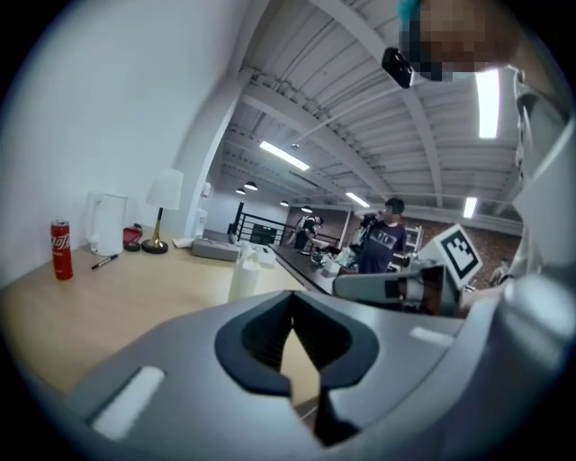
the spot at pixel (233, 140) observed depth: 119.0 inches
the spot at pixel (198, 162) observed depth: 45.8 inches
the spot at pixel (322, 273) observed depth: 37.2 inches
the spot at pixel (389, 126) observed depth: 60.2 inches
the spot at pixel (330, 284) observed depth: 29.7 inches
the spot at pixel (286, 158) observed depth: 105.0 inches
